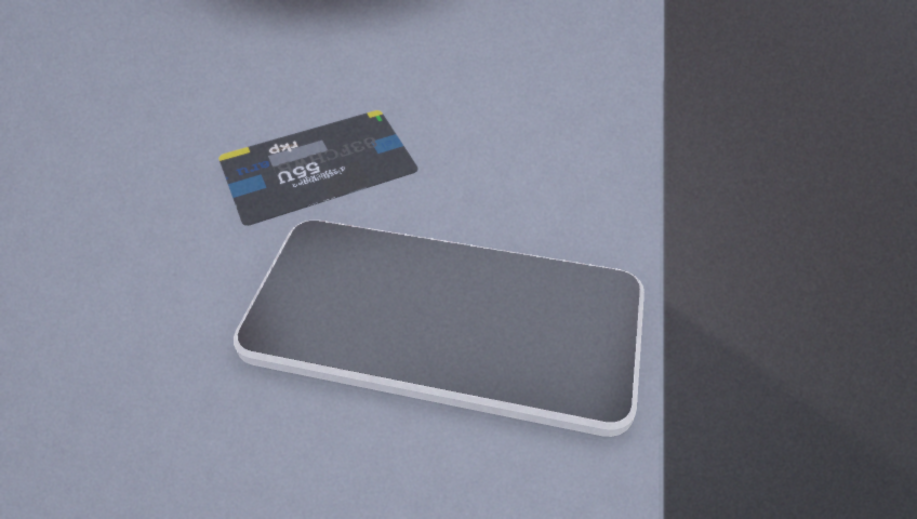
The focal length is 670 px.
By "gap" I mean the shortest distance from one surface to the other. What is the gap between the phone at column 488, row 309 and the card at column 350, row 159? 1.5 cm
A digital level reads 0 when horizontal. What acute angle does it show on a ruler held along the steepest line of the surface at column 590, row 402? 0 degrees
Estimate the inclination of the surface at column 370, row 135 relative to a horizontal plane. 0 degrees
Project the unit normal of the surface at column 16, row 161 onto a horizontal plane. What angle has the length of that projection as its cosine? 90 degrees
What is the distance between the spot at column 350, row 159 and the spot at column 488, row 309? 11.7 cm
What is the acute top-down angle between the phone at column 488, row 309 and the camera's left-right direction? 13 degrees
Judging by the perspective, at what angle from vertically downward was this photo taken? 41 degrees
